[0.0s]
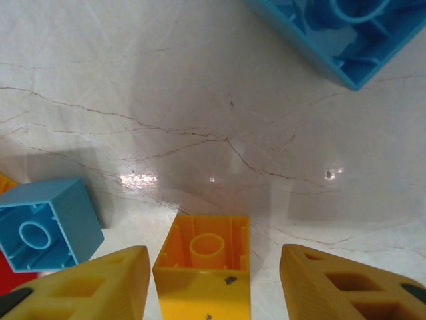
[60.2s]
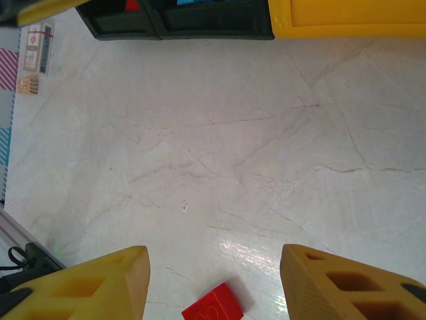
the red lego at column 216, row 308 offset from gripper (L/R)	Right by 0.4 cm
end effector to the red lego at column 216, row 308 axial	7.6 cm
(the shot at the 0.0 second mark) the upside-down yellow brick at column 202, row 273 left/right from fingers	Left by 0.4 cm
